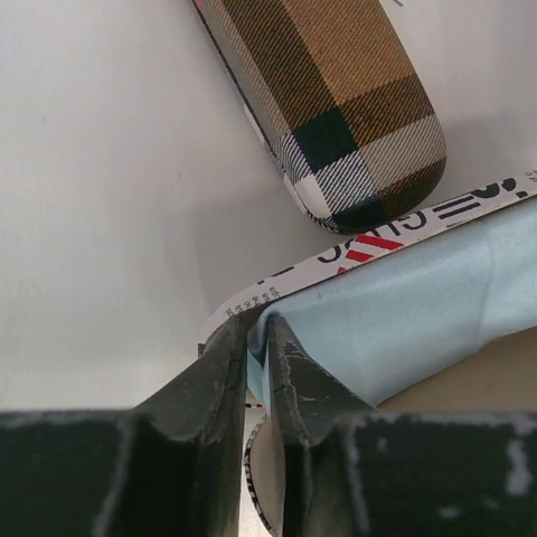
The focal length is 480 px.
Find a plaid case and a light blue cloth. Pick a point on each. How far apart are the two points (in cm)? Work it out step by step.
Plaid case: pixel (340, 112), depth: about 16.7 cm
Light blue cloth: pixel (399, 318), depth: about 16.4 cm
Difference in the image plane: about 7.4 cm
Depth difference = 16.7 - 16.4 = 0.3 cm
Distance = sqrt(difference in the image plane^2 + depth difference^2) = sqrt(7.4^2 + 0.3^2) = 7.4 cm
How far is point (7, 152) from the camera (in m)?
0.197
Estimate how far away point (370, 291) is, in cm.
15.5
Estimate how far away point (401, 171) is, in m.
0.172
